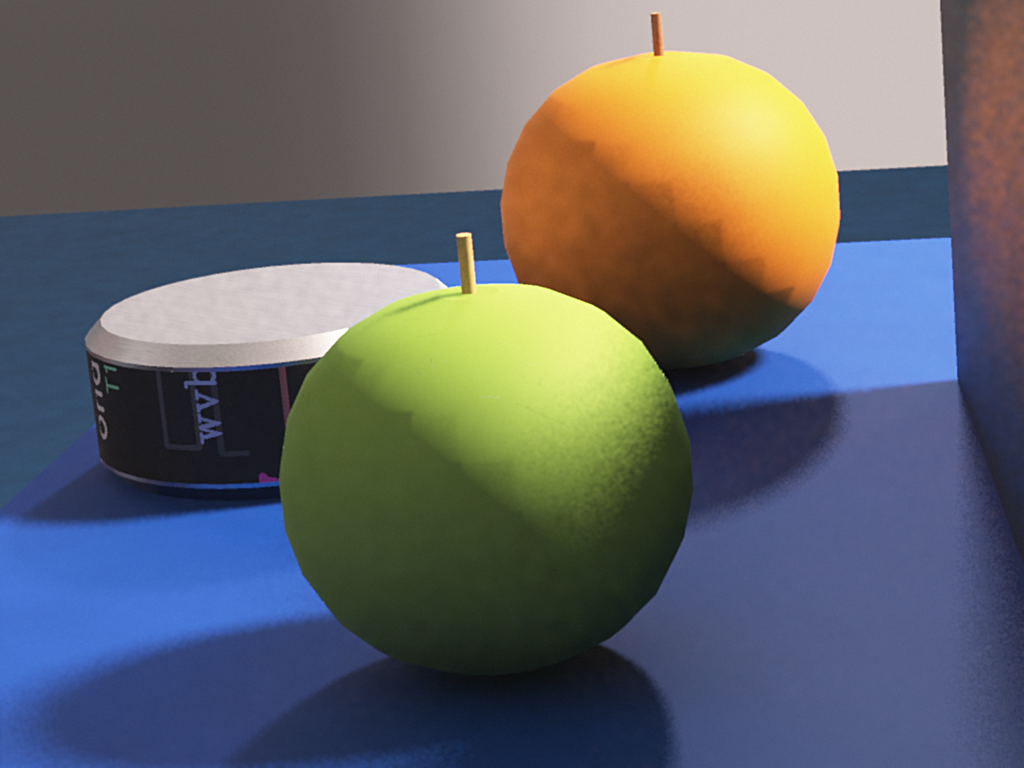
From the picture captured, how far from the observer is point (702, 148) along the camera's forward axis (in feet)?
2.06

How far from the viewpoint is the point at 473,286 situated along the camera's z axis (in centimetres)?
46.8

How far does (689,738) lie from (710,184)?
21.3 cm

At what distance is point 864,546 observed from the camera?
52.6 centimetres

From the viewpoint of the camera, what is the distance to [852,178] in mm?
4858

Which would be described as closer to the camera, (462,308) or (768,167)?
(462,308)

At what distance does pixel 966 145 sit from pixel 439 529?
18.1 centimetres

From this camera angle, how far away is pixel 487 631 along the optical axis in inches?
17.77

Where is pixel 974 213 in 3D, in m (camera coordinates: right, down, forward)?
(0.095, -0.035, 0.562)

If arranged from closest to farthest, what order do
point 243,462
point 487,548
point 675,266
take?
point 487,548 → point 243,462 → point 675,266

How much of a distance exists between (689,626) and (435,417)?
7.5cm

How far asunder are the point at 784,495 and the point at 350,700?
128mm

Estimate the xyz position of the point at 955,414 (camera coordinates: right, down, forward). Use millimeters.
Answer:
(99, 7, 609)

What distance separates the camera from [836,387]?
0.64 metres

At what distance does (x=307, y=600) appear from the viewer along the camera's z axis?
524mm

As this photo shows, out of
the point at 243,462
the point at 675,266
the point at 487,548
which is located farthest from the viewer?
the point at 675,266

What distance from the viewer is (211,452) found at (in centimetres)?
58.6

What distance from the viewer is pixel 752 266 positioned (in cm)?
63.3

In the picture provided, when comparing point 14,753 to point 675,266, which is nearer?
point 14,753

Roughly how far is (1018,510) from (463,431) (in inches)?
4.86

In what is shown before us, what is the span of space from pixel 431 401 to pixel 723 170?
0.654 ft

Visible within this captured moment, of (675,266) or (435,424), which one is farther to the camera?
(675,266)

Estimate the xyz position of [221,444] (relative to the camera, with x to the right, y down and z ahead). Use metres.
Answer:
(-0.062, 0.013, 0.585)
